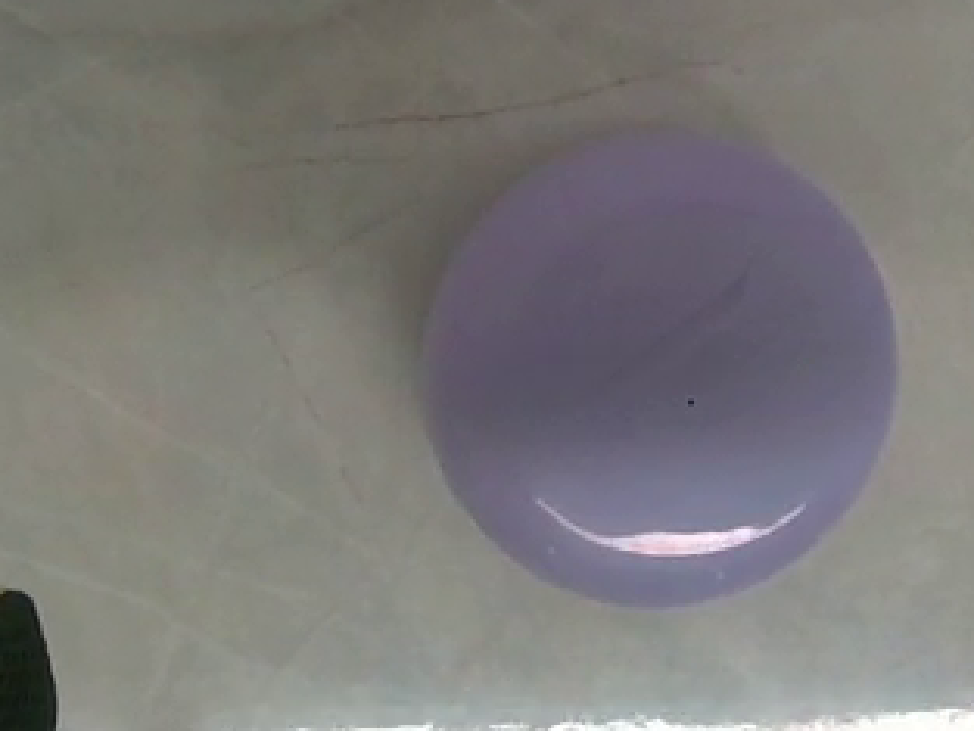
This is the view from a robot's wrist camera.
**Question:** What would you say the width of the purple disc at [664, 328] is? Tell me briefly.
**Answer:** Best guess: 5cm.

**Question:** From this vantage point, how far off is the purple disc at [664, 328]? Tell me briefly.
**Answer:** Approximately 12cm.

